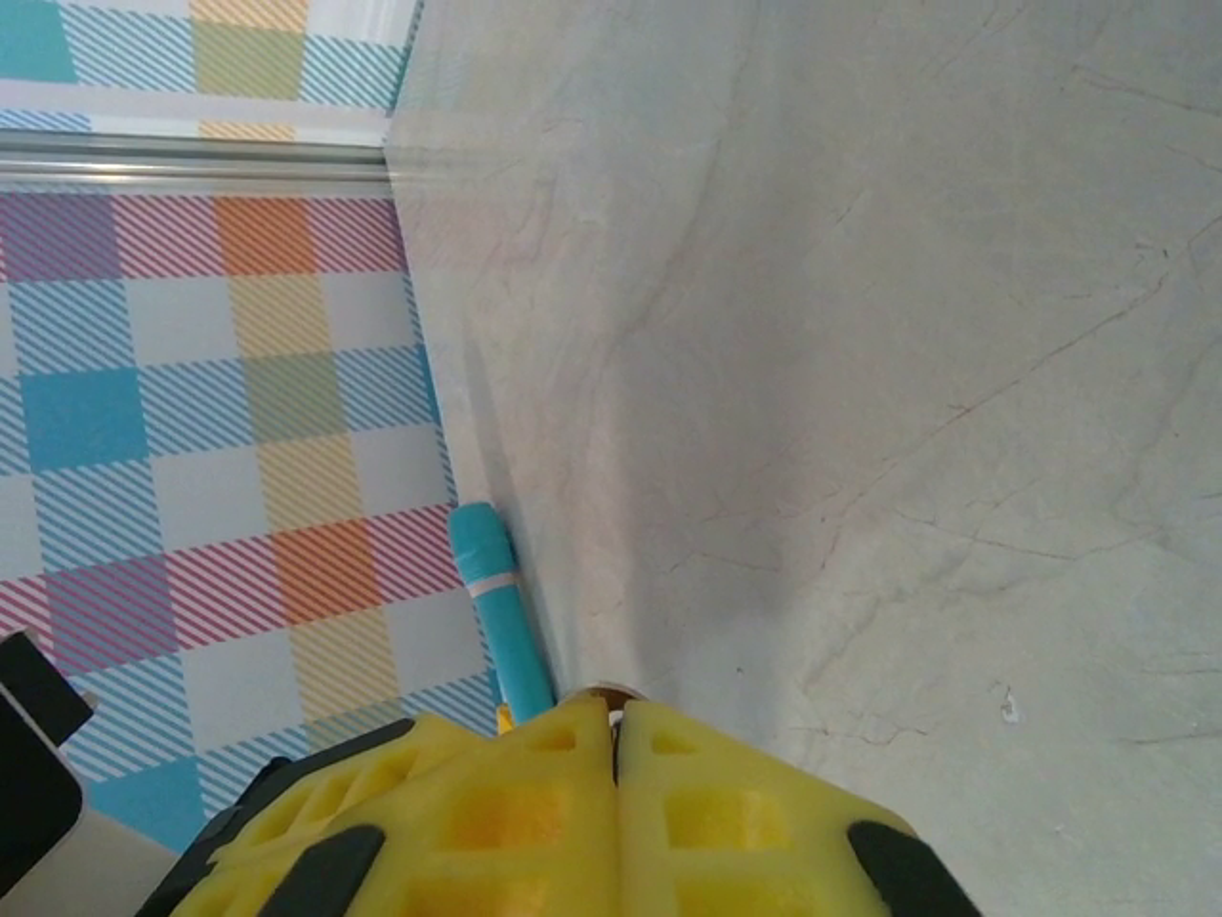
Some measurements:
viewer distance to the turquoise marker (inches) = 22.3
